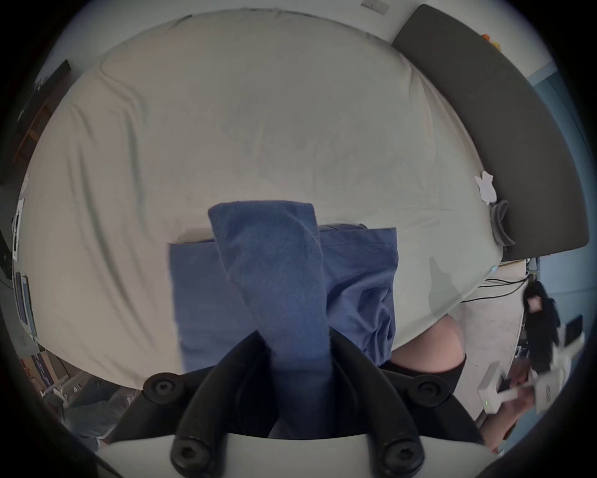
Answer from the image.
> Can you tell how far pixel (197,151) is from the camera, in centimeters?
18.7 cm
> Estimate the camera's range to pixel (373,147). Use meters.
0.257 m
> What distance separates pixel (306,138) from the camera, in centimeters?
22.7 cm
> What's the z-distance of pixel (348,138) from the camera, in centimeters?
24.7 cm
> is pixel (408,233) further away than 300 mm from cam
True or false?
false
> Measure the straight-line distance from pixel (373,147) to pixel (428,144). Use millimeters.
213 mm
